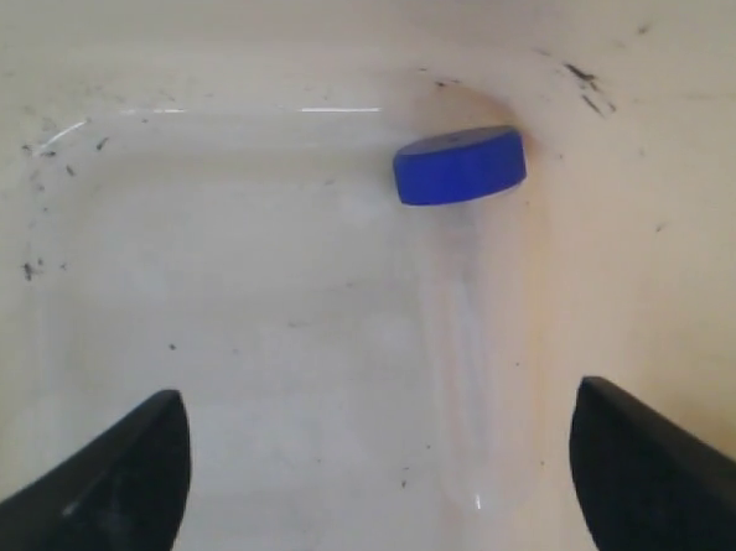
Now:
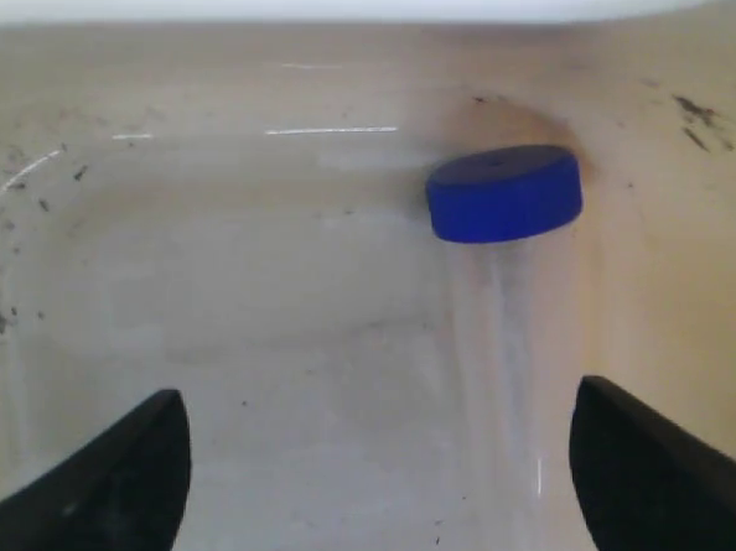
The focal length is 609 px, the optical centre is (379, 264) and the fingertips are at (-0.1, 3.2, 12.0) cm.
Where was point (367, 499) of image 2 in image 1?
[342, 445]
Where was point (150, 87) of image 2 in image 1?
[163, 65]
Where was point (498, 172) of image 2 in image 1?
[454, 146]
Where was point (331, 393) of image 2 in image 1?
[311, 345]
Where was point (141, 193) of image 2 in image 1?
[153, 161]
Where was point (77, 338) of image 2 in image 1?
[94, 289]
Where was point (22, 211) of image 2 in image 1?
[52, 175]
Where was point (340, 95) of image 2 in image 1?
[324, 78]
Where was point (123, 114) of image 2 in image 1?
[139, 90]
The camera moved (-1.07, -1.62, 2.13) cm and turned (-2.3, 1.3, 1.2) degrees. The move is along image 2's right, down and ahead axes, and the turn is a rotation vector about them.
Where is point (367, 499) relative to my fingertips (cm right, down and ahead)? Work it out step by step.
Same point in image 1: (342, 445)
Lens distortion: small
Corrected for the turn = (342, 445) rotated by (2.3, -1.3, -1.2) degrees = (332, 420)
Disparity in y = 420 - 499 = -79 px
Pixels from centre = 420 - 264 = 156 px
Depth = (focal length * move down - pixels from centre * move ahead) / disparity = (609 * (-1.62) - 156 * 2.13) / (-79) = (-986.58 - 332.28) / (-79) = -1318.86 / (-79) = 16.7 cm
Right of the camera = (x - centre x) * depth / focal length = (367 - 379) * 16.7 / 609 = -0.3 cm
Down from the camera = (y - centre y) * depth / focal length = (499 - 264) * 16.7 / 609 = 6.4 cm
Offset = (right, down, depth) - fingertips = (-0.3, 6.4, 16.7) - (-0.1, 3.2, 12.0) = (-0.2, 3.2, 4.7) cm
Would closing now pinch that exact spot? no
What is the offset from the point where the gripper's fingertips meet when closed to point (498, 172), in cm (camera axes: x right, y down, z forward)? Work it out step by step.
Same point in image 1: (454, 146)
Lens distortion: small
Corrected for the turn = (454, 146) rotated by (2.3, -1.3, -1.2) degrees = (438, 119)
Disparity in x = 438 - 498 = -60 px
Pixels from centre = 438 - 379 = 59 px
Depth = (focal length * move right - pixels from centre * move ahead) / disparity = (609 * (-1.07) - 59 * 2.13) / (-60) = (-651.63 - 125.67) / (-60) = -777.3 / (-60) = 13.0 cm
Right of the camera = (x - centre x) * depth / focal length = (498 - 379) * 13.0 / 609 = 2.5 cm
Down from the camera = (y - centre y) * depth / focal length = (172 - 264) * 13.0 / 609 = -2.0 cm
Offset = (right, down, depth) - fingertips = (2.5, -2.0, 13.0) - (-0.1, 3.2, 12.0) = (2.6, -5.2, 1.0) cm
Would closing now pinch that exact spot? no
